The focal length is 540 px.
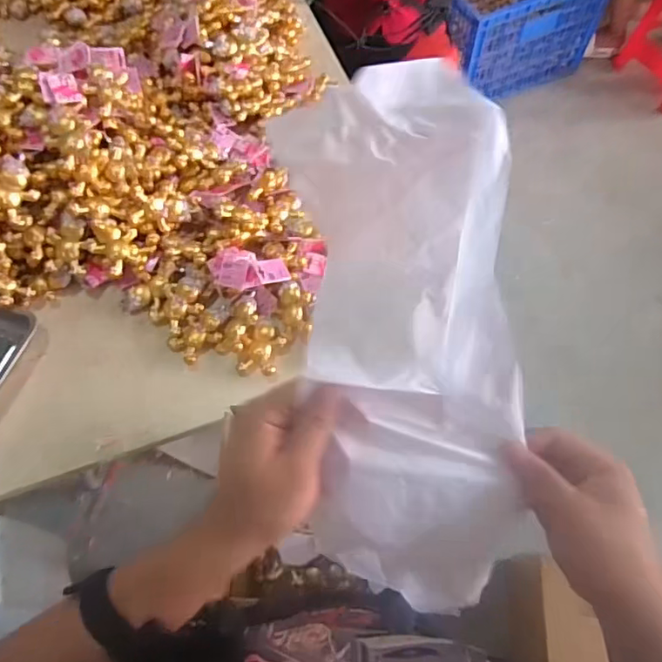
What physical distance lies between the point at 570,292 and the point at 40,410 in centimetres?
179.6

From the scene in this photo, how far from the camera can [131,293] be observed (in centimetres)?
96.9

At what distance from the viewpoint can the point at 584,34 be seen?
81.70 inches

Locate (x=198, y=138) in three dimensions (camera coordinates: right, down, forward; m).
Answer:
(-0.257, -0.371, 1.048)

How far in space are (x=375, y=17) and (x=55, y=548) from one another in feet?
4.787

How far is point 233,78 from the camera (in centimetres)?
111.9

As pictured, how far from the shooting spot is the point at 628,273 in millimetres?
1983

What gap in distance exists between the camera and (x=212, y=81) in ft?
3.663

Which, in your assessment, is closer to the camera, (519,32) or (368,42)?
(368,42)

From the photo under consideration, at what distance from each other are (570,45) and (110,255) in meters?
2.003

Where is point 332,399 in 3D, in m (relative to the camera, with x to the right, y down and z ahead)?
(0.001, 0.044, 0.352)

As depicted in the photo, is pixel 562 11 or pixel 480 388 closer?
pixel 480 388

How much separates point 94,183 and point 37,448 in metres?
0.444

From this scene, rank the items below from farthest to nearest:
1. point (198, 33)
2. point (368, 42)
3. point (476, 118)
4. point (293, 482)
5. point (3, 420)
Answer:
point (368, 42)
point (198, 33)
point (3, 420)
point (476, 118)
point (293, 482)

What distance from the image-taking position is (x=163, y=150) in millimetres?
1022

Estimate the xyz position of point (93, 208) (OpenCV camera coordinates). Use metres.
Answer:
(-0.397, -0.205, 0.908)

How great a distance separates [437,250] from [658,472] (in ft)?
5.646

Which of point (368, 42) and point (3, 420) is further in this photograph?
point (368, 42)

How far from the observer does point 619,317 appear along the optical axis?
1.979m

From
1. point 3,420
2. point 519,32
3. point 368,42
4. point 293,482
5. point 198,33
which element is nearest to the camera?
point 293,482

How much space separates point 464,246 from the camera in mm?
374

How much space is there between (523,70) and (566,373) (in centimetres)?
115.9

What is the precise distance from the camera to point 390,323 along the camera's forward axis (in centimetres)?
39.0
